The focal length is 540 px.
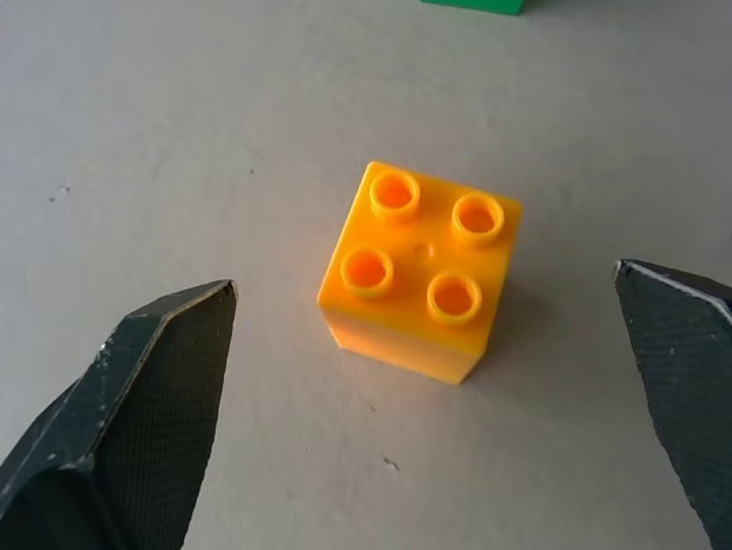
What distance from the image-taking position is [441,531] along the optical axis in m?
0.123

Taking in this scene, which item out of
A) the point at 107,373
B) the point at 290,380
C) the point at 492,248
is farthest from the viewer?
the point at 290,380

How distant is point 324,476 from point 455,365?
0.147 feet

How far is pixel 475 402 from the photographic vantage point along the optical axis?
0.130 meters

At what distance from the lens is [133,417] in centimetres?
6.3

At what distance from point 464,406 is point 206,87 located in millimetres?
121

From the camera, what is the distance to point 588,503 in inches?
4.72

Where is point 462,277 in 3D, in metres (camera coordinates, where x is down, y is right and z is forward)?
(0.000, 0.018, 0.099)

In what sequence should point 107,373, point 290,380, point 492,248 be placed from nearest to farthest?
point 107,373 → point 492,248 → point 290,380

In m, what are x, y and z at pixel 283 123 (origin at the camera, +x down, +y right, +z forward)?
(-0.045, -0.024, 0.161)

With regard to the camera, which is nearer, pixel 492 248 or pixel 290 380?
pixel 492 248

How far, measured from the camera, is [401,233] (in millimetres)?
105

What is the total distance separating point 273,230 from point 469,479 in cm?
8.1

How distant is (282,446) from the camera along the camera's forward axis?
13.1 centimetres

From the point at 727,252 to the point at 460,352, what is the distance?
87 mm

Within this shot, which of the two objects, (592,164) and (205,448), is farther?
(592,164)

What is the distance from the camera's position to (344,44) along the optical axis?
6.64 inches

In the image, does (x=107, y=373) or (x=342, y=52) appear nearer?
(x=107, y=373)

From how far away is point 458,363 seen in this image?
0.108 metres

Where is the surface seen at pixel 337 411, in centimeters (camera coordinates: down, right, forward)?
(3.3, -0.7, 13.3)

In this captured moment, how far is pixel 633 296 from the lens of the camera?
0.095 metres

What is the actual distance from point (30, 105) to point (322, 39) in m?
0.093

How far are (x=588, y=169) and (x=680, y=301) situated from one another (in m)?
0.077
